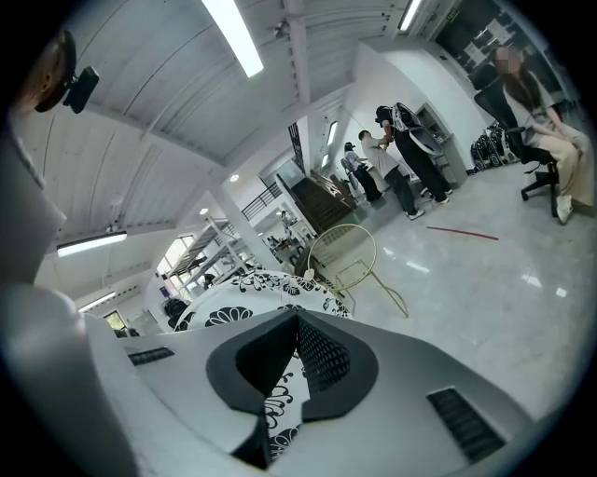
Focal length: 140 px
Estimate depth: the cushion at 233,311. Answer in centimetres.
16.1 centimetres
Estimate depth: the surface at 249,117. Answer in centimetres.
180.8 centimetres
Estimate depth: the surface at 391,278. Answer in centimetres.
117.6 centimetres
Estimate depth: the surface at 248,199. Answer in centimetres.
777.2 centimetres
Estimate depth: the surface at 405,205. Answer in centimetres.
169.0 centimetres
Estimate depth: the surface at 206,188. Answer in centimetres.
240.7 centimetres
